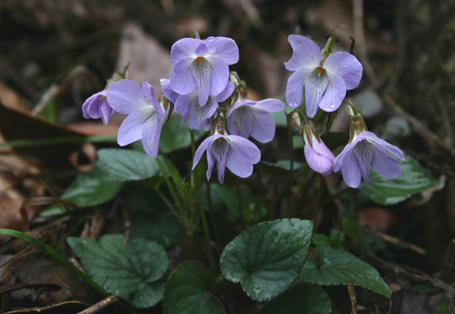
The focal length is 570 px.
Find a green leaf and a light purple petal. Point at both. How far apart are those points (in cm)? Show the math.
Green leaf: pixel (125, 267), depth ~ 17.3 cm
Light purple petal: pixel (314, 90), depth ~ 15.9 cm
Difference in the image plane ~ 7.7 cm
Depth difference = 17.3 - 15.9 = 1.4 cm
Total distance = sqrt(difference in the image plane**2 + depth difference**2) = sqrt(7.7**2 + 1.4**2) = 7.8 cm
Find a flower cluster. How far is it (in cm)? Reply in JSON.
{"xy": [245, 115], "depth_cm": 16.6}
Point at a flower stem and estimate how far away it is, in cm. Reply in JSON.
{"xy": [202, 209], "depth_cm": 16.3}
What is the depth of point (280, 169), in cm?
17.5
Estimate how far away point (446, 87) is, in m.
0.232
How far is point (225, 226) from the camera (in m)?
0.202
